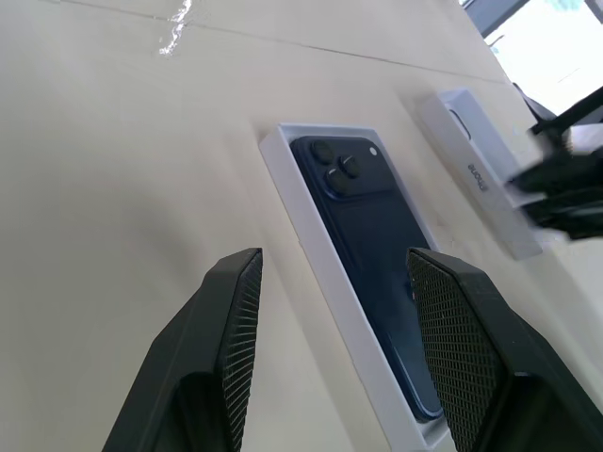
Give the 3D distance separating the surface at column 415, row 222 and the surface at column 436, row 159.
~13.2 cm
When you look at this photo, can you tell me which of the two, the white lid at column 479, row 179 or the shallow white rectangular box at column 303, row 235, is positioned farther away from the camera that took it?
The white lid
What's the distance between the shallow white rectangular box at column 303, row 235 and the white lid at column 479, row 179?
~22.8 cm
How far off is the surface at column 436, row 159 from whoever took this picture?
~34.4 cm
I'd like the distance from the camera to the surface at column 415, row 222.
~23.8 cm
